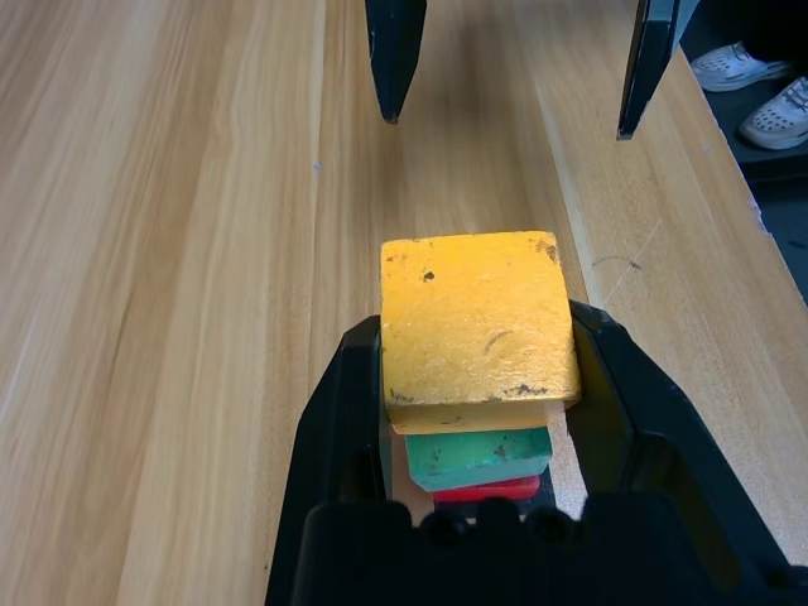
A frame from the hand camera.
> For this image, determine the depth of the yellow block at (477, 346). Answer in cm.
Around 10.1 cm
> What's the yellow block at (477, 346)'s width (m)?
Around 0.039 m
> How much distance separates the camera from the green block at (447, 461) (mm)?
Around 137 mm
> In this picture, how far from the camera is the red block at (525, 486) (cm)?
Around 16.8 cm
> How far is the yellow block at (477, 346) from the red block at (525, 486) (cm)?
Around 9.0 cm
